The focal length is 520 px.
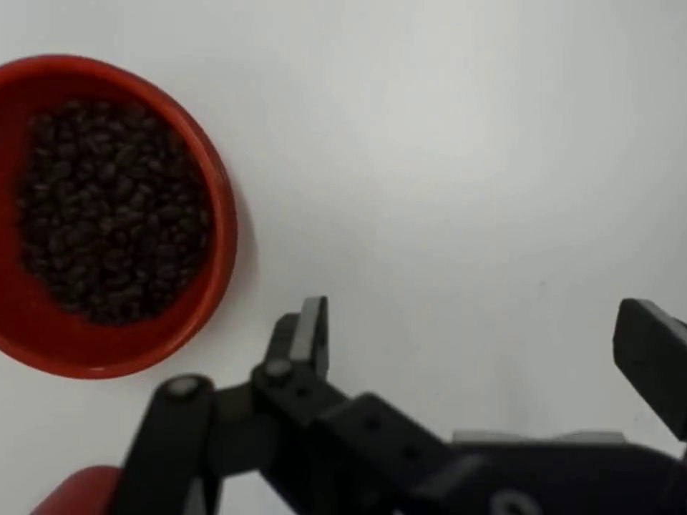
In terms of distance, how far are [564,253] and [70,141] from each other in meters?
0.287

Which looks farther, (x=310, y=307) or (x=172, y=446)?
(x=310, y=307)

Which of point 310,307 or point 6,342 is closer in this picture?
point 310,307

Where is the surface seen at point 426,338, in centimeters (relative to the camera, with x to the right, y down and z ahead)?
(5.2, 5.1, 32.8)

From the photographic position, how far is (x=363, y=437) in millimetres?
88

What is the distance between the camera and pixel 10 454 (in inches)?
15.65

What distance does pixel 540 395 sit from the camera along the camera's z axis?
32.4 centimetres

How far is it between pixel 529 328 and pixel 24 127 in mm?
312

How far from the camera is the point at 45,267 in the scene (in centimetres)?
32.3

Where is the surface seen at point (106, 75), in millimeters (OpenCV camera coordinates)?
(-113, -87, 259)

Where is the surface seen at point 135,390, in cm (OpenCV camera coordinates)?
(-14.2, 9.2, 36.9)

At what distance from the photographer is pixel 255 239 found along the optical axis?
33.2 centimetres

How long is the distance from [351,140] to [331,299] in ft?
0.325

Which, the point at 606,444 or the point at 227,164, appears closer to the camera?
the point at 606,444

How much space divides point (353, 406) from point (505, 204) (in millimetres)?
235

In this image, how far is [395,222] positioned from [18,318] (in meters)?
0.225

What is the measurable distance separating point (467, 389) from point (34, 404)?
30.3cm

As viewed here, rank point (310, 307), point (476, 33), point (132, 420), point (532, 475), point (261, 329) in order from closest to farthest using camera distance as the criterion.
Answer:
point (532, 475), point (310, 307), point (476, 33), point (261, 329), point (132, 420)

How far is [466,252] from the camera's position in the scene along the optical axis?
1.027 feet

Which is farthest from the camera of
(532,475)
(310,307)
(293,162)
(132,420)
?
(132,420)

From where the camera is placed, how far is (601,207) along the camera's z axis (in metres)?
0.296

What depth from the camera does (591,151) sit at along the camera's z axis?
291mm

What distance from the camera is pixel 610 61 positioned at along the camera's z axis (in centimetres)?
28.0
